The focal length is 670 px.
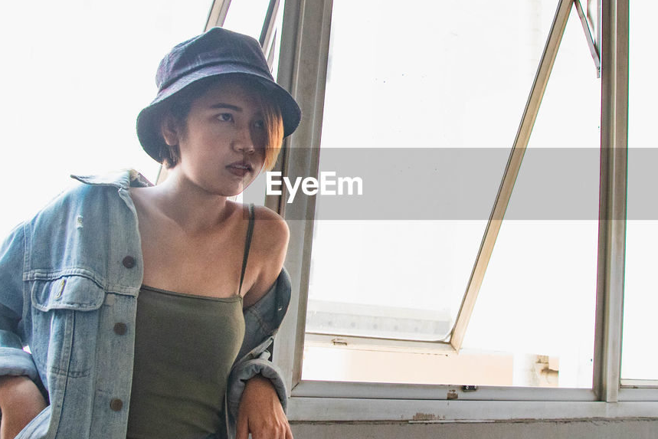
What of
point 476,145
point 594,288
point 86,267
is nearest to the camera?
point 86,267

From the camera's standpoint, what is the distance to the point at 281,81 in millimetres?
1690

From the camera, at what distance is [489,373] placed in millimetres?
3021

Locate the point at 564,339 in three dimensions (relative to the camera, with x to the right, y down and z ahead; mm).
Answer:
(943, 478, 2632)

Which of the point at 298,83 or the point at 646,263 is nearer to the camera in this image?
the point at 298,83

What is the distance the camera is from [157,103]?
113cm

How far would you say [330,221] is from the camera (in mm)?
2494

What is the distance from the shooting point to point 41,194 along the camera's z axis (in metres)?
1.91

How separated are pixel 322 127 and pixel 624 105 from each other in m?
1.28

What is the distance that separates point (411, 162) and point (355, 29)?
1.86ft

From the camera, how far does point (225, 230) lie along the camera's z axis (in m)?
1.24

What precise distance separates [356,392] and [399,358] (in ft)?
3.40

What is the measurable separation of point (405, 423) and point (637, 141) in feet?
5.62

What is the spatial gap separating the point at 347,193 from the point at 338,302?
0.46 metres

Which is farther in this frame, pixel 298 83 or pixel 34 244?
pixel 298 83

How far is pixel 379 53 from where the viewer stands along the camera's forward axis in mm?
2483

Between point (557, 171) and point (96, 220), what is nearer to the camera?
point (96, 220)

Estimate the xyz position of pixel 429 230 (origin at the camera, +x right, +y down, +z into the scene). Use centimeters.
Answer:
(42, 5, 277)

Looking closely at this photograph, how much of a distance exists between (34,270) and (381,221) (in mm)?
1689

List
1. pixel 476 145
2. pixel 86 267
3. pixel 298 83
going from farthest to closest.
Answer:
pixel 476 145 → pixel 298 83 → pixel 86 267

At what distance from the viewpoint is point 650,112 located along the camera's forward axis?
2.86 meters

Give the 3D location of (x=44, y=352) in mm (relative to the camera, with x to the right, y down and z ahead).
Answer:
(-420, 197, 1052)

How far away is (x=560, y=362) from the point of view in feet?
8.82
